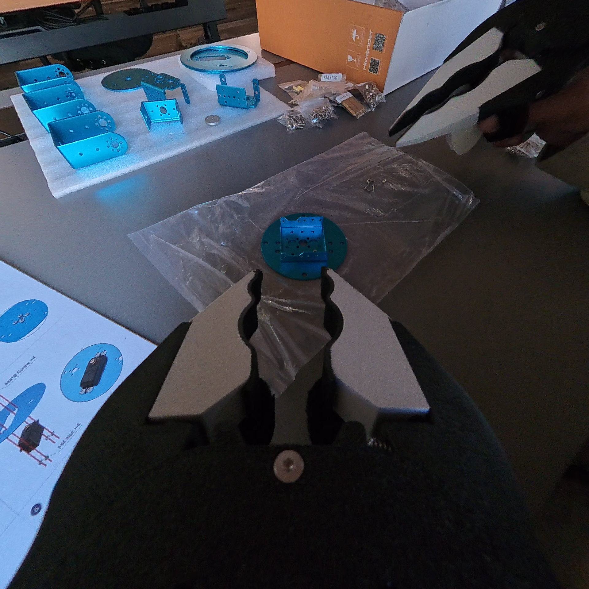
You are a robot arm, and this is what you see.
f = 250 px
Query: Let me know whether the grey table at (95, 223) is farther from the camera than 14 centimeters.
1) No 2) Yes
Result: 2
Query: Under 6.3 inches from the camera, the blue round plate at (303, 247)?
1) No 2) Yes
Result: 1
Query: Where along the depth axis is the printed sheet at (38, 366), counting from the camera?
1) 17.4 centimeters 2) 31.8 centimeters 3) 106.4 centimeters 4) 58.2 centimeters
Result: 1
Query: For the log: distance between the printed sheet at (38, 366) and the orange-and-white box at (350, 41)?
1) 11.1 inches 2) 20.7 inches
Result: 2
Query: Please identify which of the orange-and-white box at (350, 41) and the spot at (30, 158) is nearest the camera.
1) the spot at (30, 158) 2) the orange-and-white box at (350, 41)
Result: 1
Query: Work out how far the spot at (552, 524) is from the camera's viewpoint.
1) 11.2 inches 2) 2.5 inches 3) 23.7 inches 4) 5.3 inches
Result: 4
